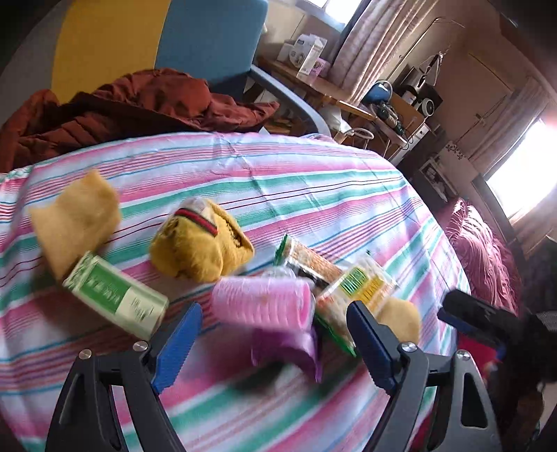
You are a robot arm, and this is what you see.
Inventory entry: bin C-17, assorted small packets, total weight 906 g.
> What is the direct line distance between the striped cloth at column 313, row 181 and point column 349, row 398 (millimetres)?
Close to 288 millimeters.
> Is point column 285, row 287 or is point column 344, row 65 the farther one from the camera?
Point column 344, row 65 is deeper.
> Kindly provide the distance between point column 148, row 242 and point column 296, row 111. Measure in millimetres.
roughly 580 millimeters
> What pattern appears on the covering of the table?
Multicoloured stripes
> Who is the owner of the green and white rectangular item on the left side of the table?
The owner of the green and white item cannot be determined from the photo.
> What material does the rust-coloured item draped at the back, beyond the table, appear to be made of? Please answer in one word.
Fabric
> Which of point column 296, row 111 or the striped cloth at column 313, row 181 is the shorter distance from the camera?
Going with the striped cloth at column 313, row 181.
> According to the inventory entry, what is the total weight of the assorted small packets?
906 g
